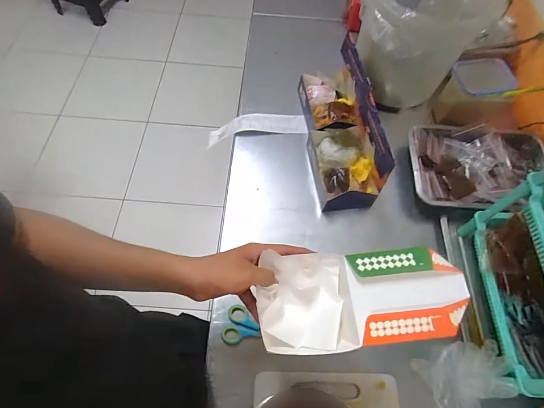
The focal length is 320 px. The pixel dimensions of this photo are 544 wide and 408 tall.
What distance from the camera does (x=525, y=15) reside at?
740 mm

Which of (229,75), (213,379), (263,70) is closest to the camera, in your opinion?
(213,379)

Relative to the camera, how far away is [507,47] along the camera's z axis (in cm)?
73.4

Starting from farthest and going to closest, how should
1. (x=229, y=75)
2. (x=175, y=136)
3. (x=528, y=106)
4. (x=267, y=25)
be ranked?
(x=229, y=75)
(x=175, y=136)
(x=267, y=25)
(x=528, y=106)

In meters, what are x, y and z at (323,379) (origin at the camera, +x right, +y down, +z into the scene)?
(0.084, 0.289, 0.524)

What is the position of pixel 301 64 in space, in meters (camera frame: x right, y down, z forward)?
(0.096, -0.456, 1.047)

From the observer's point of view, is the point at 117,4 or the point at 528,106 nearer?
the point at 528,106

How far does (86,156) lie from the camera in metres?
2.055

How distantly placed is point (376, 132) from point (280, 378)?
46.1 centimetres

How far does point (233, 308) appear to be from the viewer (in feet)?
1.877

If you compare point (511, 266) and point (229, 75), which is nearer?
point (511, 266)

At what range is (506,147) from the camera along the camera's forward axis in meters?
0.700

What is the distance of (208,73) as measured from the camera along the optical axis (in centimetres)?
216.4

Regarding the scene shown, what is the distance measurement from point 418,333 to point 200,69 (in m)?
2.178

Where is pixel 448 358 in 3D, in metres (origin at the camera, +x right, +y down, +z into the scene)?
(0.289, 0.254, 0.522)

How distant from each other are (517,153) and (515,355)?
0.439m

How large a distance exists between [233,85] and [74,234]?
6.391 ft

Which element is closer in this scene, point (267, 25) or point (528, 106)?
point (528, 106)

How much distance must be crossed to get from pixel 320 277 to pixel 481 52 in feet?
2.174

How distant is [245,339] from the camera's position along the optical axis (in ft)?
1.815

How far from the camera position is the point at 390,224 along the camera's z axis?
711 millimetres

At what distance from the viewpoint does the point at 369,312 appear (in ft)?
1.228

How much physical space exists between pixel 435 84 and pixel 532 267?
43.6cm
